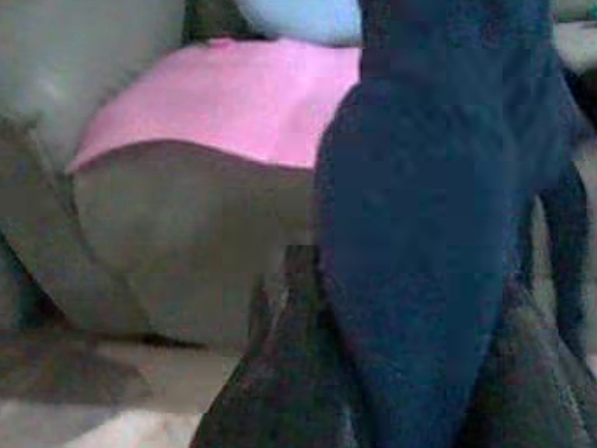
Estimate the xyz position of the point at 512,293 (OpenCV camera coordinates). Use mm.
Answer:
(21, 7, 69)

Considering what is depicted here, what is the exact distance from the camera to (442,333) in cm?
6.3

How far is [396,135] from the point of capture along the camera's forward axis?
0.226ft

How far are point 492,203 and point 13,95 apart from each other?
0.944m

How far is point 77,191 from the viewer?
94.8 cm

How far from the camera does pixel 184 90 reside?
1.011m

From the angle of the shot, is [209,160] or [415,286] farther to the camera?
[209,160]

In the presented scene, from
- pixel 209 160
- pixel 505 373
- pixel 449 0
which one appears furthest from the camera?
pixel 209 160

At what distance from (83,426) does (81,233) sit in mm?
304

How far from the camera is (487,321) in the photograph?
0.064 meters

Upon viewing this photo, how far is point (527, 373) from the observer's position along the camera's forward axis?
0.060 meters

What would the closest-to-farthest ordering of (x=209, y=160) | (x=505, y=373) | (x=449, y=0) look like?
(x=505, y=373) → (x=449, y=0) → (x=209, y=160)

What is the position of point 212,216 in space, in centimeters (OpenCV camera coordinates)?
(-11.0, -0.9, 92.6)

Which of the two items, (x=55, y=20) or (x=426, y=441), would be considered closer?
(x=426, y=441)

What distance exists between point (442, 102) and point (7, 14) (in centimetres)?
105.0

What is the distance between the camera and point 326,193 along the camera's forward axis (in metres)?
0.072

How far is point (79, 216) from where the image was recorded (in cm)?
97.3

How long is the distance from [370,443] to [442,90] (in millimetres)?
37

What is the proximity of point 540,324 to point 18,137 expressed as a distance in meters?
0.962

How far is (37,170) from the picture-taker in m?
0.969

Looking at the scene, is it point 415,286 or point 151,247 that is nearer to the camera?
point 415,286

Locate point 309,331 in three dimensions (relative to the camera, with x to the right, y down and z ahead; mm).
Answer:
(1, 10, 65)

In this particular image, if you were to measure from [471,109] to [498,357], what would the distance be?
26 millimetres
